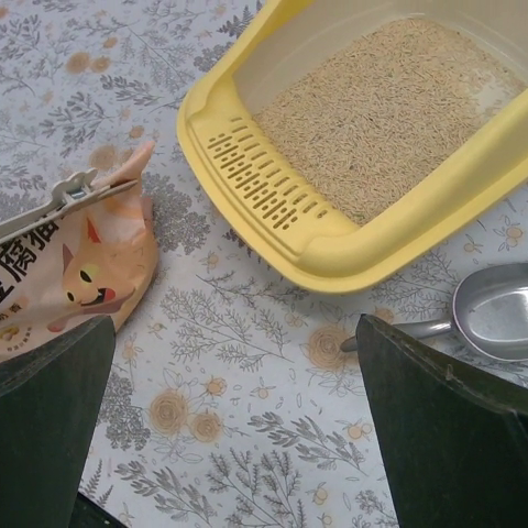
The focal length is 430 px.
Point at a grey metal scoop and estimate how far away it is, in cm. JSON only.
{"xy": [516, 312], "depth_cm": 37.9}
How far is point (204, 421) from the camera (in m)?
0.418
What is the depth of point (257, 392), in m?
0.415
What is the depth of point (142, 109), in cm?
56.4
